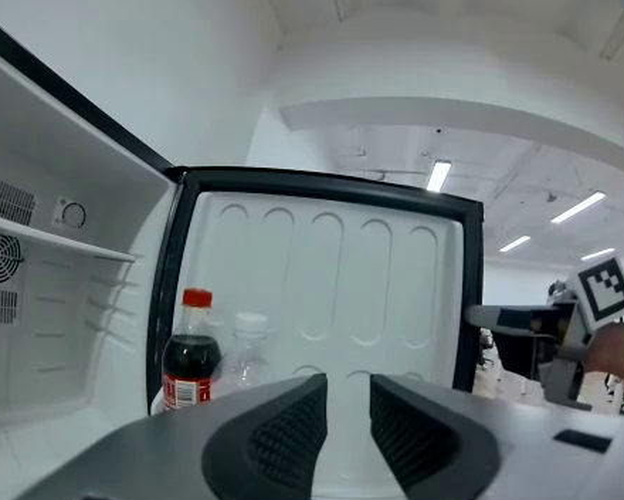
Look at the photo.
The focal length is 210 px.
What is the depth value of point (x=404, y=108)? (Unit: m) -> 1.029 m
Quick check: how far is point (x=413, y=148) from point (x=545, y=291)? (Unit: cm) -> 477.4 cm
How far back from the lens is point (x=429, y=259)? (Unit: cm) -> 22.4 cm
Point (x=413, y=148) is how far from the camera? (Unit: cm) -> 249.2 cm
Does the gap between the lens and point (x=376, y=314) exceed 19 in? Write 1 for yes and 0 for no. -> 0
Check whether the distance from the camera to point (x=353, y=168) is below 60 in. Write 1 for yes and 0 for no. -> 0
